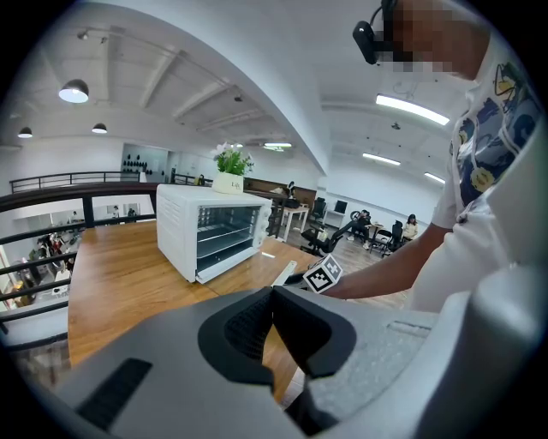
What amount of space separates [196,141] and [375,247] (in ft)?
28.248

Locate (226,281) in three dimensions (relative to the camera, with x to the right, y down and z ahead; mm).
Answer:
(-168, 218, 418)

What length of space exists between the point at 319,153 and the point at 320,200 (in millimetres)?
2110

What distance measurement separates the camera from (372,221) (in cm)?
445.5

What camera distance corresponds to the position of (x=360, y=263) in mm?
2770

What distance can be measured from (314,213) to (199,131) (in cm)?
630.9

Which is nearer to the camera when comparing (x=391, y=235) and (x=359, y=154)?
(x=391, y=235)

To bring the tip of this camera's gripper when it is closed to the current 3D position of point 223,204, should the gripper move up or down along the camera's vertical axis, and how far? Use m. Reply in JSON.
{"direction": "up", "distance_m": 0.100}

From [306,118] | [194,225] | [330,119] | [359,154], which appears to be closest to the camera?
[194,225]

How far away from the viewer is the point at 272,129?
4.487 m

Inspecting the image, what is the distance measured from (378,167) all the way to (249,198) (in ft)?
19.969

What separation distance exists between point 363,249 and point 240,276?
450.5cm

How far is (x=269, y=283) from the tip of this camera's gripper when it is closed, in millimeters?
405

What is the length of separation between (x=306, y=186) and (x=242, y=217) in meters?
5.126

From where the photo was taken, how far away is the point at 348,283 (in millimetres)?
308

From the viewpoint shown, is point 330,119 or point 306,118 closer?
point 306,118

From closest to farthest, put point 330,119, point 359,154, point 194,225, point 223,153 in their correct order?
1. point 194,225
2. point 223,153
3. point 330,119
4. point 359,154

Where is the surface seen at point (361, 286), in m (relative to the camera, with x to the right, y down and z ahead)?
(0.244, 0.186, 0.296)

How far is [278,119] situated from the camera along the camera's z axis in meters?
1.668

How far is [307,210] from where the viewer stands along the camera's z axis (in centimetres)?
386.7

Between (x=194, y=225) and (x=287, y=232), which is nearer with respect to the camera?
(x=194, y=225)

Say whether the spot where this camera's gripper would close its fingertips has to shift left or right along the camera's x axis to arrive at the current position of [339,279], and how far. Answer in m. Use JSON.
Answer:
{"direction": "right", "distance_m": 0.174}

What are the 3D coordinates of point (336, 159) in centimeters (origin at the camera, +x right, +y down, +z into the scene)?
(263.7, -259.4, 488.8)

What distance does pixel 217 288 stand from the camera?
376mm

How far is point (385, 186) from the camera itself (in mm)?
4152

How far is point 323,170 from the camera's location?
4.334 m

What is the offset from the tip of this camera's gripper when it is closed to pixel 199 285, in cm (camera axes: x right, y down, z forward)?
(-25.0, 16.0, 25.4)
